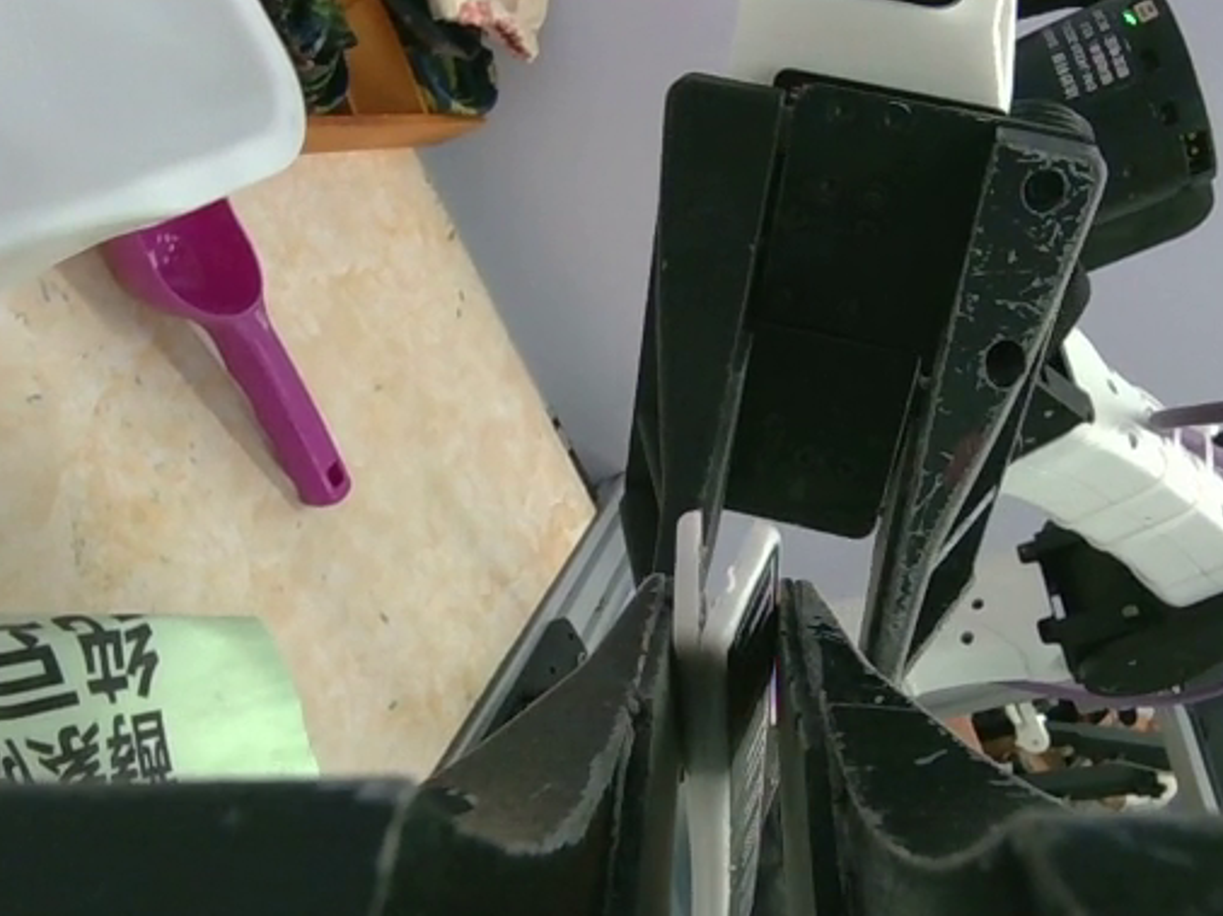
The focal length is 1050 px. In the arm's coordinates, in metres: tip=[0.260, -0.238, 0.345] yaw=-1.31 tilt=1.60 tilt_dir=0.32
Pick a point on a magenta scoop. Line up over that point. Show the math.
Magenta scoop: at (233, 310)
Where the gripper would land: left of the image
Error right in the image ≈ 0.043 m
Error up in the image ≈ 0.304 m
Image right, in the arm's axes = (cos(yaw), sin(yaw)) = (cos(-1.31), sin(-1.31)) = (0.258, -0.966)
Image up, in the arm's axes = (-sin(yaw), cos(yaw)) = (0.966, 0.258)
Move = error right × image right + error up × image up = 0.043 × (0.258, -0.966) + 0.304 × (0.966, 0.258) = (0.305, 0.037) m
Goal = tip + move = (0.260, -0.238) + (0.305, 0.037) = (0.565, -0.201) m
Distance to move = √(0.305² + 0.037²) = 0.307 m
Already lined up (within 0.02 m)? 0.307 ≥ 0.02, so no
